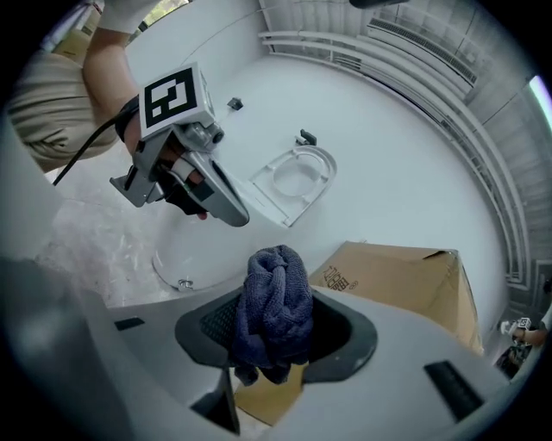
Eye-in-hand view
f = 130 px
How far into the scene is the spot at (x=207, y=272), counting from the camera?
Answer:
401 mm.
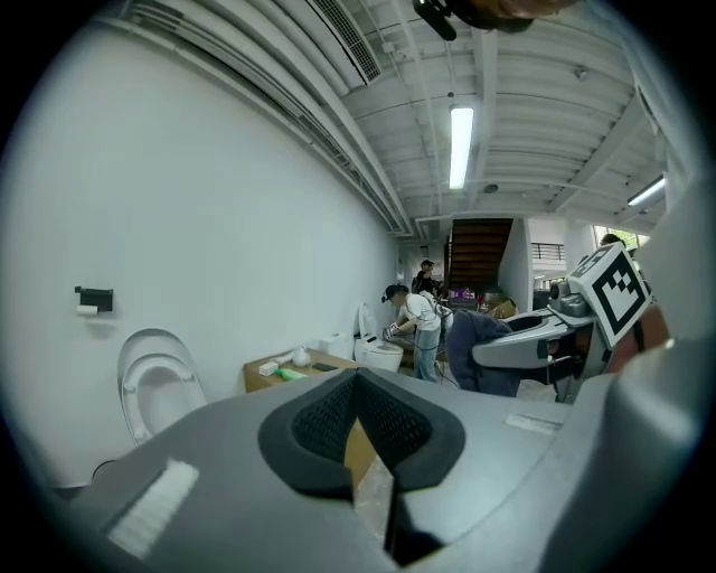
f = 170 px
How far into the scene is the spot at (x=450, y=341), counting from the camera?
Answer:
169 mm.
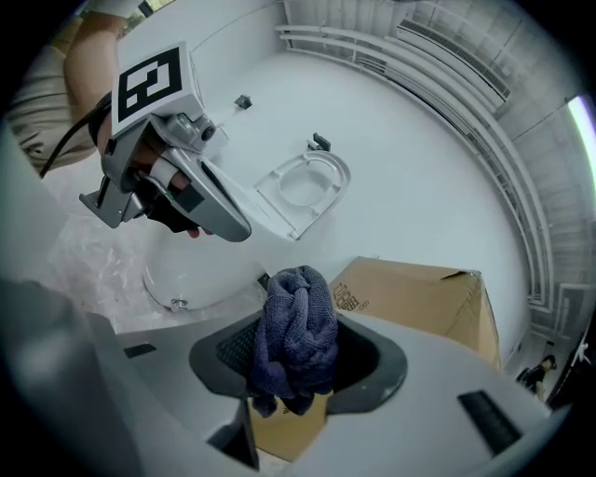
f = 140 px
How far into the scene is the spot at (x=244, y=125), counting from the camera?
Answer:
1118 mm.
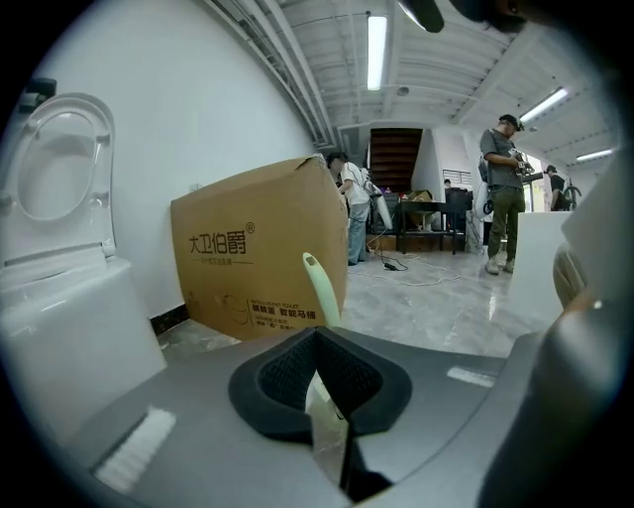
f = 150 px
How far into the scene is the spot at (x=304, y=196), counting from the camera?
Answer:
383 mm.
